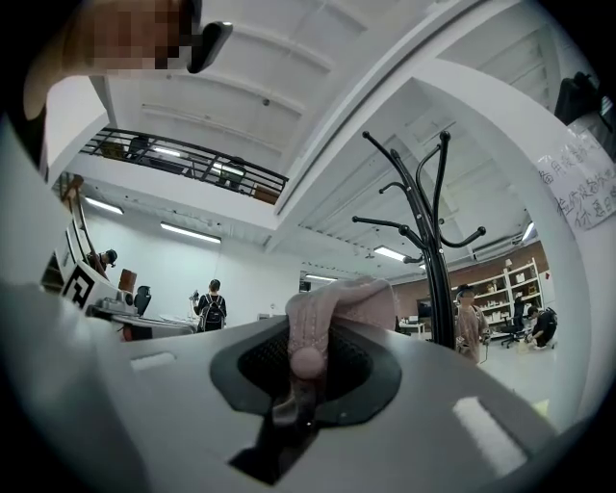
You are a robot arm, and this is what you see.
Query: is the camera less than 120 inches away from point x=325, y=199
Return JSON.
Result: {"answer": true}
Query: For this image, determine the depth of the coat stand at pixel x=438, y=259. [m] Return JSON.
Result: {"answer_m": 0.254}
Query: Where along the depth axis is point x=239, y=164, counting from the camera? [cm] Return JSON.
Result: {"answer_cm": 246.5}
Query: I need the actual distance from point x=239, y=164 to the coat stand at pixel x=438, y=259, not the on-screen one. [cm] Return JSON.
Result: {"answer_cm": 319.9}
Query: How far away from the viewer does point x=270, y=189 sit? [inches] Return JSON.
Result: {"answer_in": 104.6}
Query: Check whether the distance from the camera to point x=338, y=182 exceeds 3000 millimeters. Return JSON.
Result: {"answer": false}
